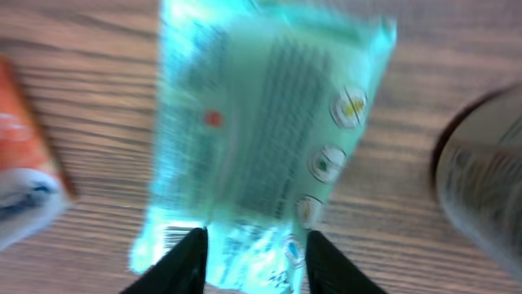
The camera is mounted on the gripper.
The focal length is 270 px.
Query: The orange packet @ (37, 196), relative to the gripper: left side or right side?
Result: left
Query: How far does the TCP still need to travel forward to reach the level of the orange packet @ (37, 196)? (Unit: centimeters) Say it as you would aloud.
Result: two centimetres
